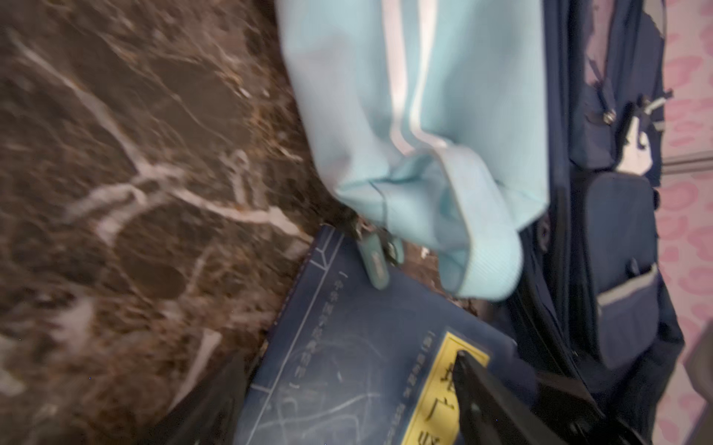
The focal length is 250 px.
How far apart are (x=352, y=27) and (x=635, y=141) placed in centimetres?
38.2

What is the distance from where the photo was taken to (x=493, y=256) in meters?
0.083

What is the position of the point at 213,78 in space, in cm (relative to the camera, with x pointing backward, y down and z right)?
(-9.7, -5.2, -5.2)

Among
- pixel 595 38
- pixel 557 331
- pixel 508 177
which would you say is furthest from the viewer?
pixel 595 38

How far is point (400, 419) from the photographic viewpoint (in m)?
0.125

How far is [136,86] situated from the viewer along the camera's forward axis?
0.276 ft

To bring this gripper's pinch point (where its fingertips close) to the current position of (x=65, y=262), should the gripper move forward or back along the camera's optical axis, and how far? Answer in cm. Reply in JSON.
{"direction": "back", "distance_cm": 1.9}

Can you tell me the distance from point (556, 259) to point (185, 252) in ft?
0.784

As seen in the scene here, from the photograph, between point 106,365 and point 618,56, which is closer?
point 106,365

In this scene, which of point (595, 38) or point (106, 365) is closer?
point (106, 365)

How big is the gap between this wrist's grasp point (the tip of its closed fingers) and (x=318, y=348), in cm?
2.2

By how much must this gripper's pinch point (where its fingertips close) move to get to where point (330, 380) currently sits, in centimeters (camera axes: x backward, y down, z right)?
(-1.9, 1.7, -0.7)

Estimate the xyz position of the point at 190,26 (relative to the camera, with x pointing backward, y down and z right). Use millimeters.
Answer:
(-92, -68, -58)

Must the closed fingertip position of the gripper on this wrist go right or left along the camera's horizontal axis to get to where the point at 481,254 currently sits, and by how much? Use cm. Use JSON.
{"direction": "right", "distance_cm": 4.4}

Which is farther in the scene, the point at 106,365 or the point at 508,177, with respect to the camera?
the point at 508,177

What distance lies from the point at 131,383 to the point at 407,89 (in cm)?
14.7

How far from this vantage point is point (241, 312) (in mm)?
103

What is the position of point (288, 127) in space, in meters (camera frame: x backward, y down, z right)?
(-0.114, -0.040, -0.027)

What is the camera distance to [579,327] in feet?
0.642

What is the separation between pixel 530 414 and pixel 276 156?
0.117 meters

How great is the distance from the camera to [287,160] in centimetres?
11.3

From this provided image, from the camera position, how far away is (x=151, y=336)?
87mm

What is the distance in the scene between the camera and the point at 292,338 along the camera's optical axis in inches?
4.25

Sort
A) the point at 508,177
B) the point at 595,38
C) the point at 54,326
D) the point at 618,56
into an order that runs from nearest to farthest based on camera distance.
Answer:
1. the point at 54,326
2. the point at 508,177
3. the point at 595,38
4. the point at 618,56

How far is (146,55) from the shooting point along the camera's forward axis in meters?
0.085

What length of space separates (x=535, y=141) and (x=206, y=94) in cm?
13.1

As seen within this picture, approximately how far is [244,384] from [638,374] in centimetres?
36.9
